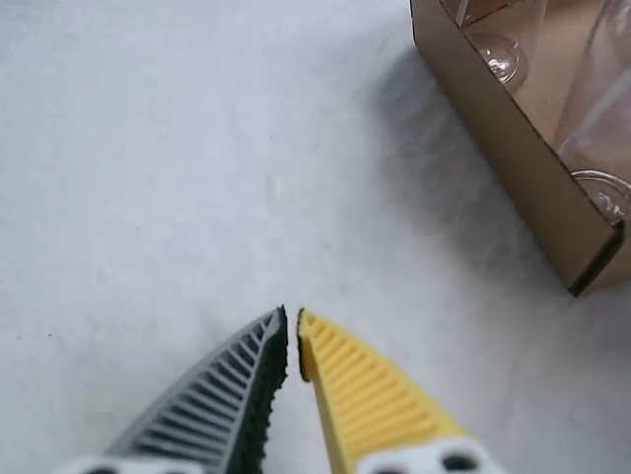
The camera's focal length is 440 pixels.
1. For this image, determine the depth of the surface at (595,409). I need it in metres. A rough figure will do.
0.15 metres
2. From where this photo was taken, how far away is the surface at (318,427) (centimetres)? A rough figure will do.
17 centimetres
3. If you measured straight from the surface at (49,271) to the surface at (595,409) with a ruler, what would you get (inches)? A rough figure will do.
10 inches
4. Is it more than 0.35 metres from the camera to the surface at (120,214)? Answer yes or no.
no
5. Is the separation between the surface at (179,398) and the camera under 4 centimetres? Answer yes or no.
no
